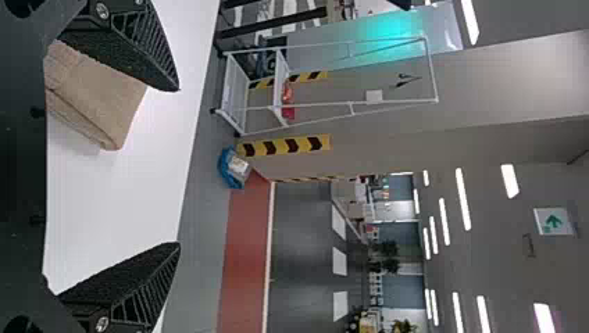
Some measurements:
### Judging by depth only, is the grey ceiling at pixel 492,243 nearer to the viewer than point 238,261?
No.

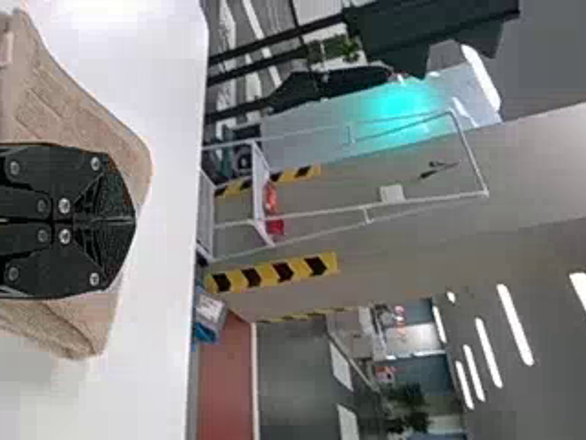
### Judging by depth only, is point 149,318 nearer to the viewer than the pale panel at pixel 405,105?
Yes.

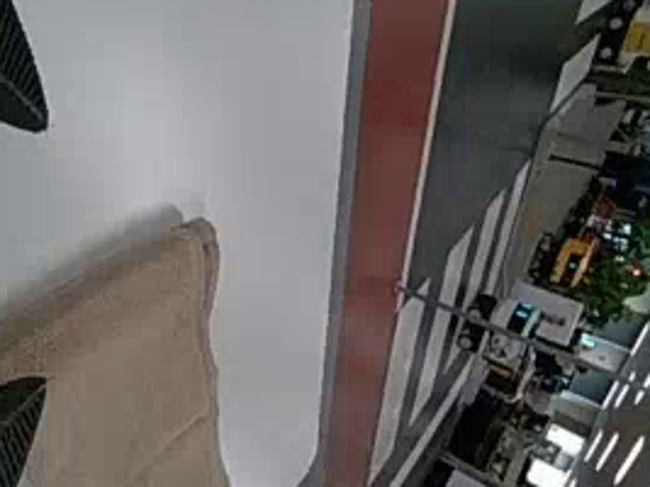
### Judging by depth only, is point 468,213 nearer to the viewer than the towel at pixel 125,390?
No.

